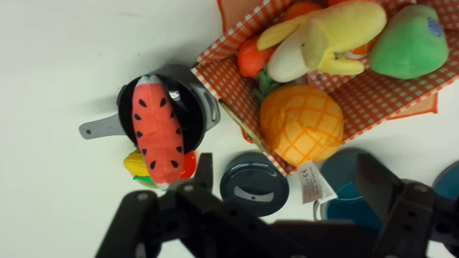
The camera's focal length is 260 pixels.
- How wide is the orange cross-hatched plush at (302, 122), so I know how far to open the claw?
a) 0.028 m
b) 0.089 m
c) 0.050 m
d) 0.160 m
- b
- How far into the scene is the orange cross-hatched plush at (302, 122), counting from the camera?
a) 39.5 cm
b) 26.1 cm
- b
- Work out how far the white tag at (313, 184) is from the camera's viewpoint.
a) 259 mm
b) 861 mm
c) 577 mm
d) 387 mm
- a
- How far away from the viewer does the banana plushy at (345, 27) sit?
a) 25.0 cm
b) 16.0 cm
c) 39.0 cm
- a
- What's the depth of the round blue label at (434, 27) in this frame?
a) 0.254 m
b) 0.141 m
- a
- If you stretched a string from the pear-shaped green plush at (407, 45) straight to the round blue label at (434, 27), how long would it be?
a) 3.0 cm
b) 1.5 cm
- a
